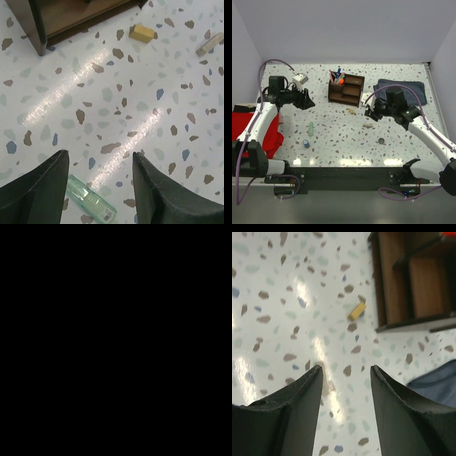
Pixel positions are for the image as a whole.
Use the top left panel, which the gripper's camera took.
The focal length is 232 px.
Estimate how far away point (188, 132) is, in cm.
36.6
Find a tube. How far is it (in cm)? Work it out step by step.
Pixel: (91, 199)
Opposite edges: (82, 208), (95, 192)
Apparent size = √((95 - 82)² + (208 - 192)²) = 21 px
Real size ≈ 2.5 cm
Depth = focal length × real size / apparent size = 232 × 2.5 / 21 = 27.6 cm
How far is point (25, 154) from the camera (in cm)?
28.9
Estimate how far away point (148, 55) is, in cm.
36.1
